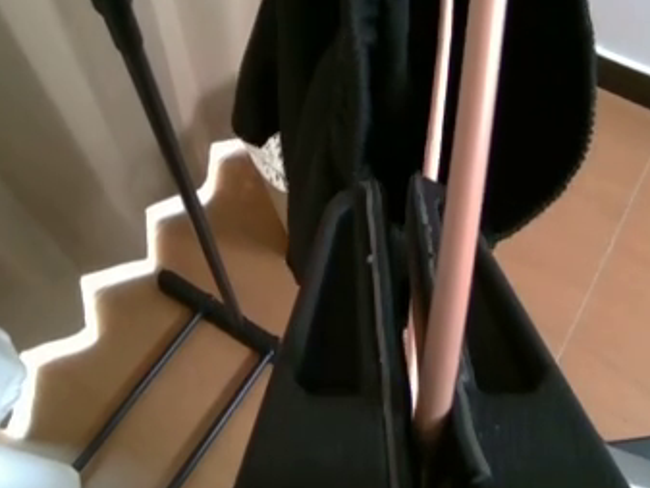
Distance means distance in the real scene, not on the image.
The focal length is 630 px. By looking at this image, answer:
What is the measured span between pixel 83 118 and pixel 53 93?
4.94 inches

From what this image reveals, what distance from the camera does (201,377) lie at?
1.206 meters

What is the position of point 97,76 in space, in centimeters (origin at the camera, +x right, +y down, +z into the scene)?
(-37.0, -27.5, 102.8)

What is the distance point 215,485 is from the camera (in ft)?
3.632

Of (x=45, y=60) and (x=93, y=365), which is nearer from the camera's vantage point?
(x=45, y=60)

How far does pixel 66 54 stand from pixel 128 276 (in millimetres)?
501

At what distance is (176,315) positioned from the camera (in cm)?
127.6

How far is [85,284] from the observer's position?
1.265 metres

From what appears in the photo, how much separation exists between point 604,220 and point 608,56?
413mm

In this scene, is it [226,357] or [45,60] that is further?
[226,357]

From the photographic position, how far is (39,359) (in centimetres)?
121.3

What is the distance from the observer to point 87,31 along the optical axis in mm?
950

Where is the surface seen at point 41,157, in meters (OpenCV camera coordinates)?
(-0.429, -0.132, 0.960)

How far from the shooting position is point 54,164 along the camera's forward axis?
990mm

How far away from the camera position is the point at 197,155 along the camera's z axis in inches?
52.34

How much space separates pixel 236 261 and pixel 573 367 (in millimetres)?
709

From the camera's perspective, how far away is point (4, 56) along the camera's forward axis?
0.779 meters

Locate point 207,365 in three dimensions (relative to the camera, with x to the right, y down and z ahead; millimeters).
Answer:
(-224, 234, 1217)

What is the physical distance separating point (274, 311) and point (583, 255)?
653 millimetres

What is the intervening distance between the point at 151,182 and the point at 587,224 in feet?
3.040
